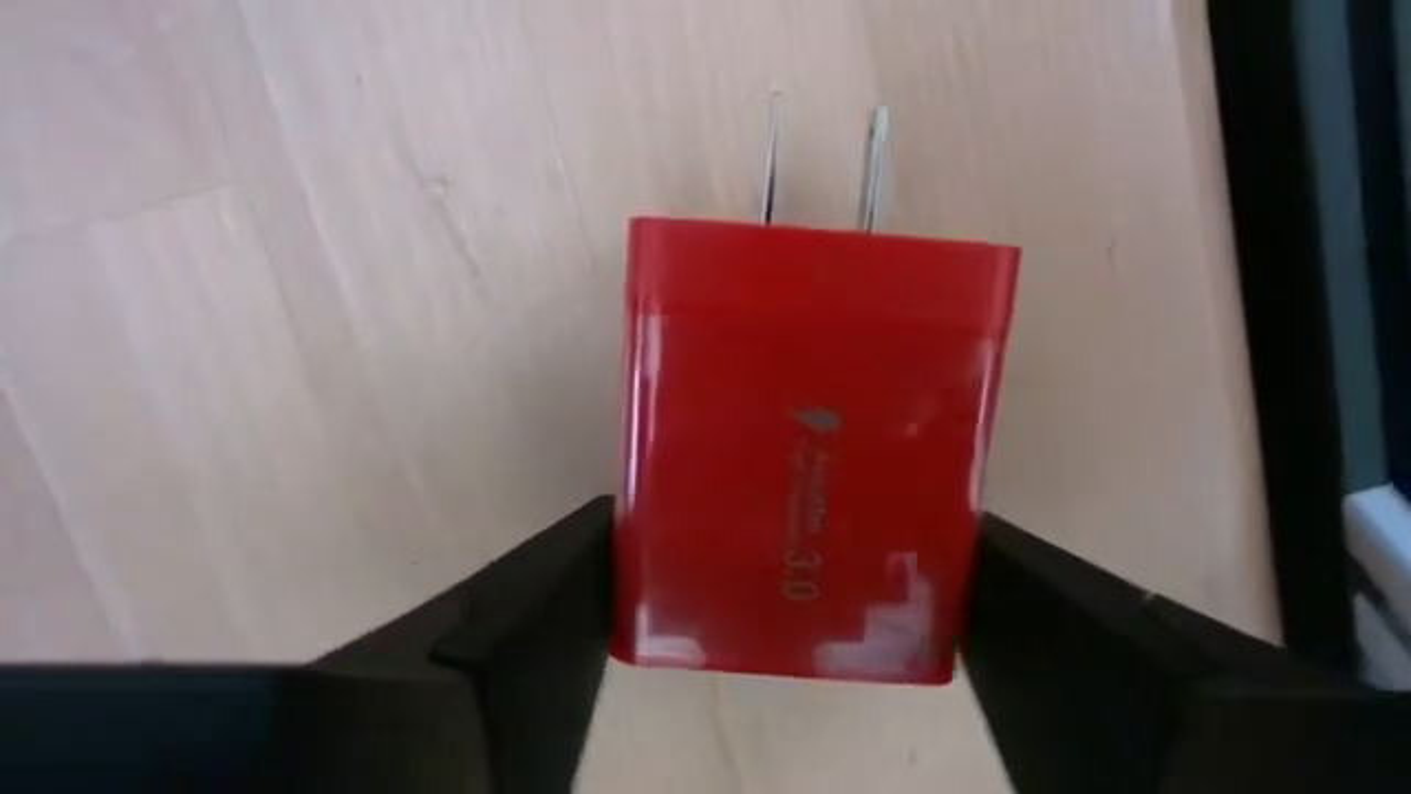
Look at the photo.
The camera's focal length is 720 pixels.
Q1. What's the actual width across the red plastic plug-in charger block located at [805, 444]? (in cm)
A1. It measures about 4.3cm.

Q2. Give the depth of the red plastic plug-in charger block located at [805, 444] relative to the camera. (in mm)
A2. Roughly 85mm.

